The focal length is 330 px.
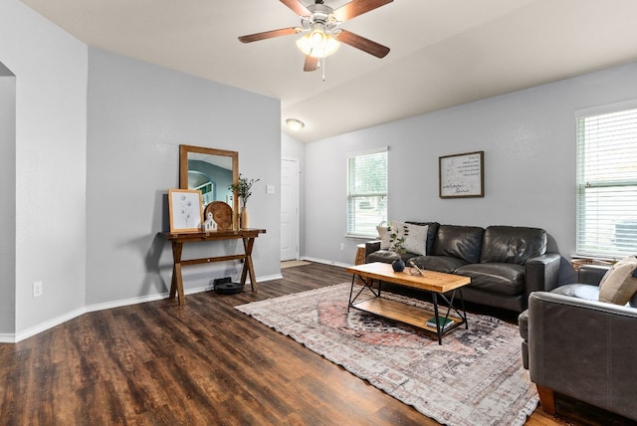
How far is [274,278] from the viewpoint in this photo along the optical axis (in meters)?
4.96

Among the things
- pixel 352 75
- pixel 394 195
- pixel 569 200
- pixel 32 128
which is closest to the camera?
pixel 32 128

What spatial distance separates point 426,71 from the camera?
3871 millimetres

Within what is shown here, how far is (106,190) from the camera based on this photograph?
11.6ft

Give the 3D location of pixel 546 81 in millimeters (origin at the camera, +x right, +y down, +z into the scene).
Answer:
(2568, -1483, 3666)

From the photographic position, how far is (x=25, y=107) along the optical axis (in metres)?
2.76

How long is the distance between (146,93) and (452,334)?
4.08 m

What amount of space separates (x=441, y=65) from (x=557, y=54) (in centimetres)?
108

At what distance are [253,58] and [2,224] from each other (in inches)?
112

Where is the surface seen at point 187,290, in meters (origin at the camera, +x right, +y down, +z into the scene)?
(-1.66, 0.98, 4.14)

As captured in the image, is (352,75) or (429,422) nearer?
(429,422)

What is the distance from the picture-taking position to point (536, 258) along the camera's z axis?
127 inches

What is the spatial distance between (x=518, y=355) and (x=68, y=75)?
4634 millimetres

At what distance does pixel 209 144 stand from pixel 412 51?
8.94 ft

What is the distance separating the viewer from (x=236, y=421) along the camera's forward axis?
5.48 ft

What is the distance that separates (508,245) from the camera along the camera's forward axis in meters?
3.78

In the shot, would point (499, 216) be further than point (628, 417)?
Yes

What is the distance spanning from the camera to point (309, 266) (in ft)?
20.0

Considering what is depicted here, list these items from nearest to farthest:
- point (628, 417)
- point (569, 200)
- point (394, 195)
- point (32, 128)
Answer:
point (628, 417)
point (32, 128)
point (569, 200)
point (394, 195)

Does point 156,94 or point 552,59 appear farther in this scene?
point 156,94

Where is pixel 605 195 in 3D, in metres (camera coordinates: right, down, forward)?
(2.96, -0.18, 3.36)

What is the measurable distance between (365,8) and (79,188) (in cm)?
319

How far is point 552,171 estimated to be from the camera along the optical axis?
368 centimetres
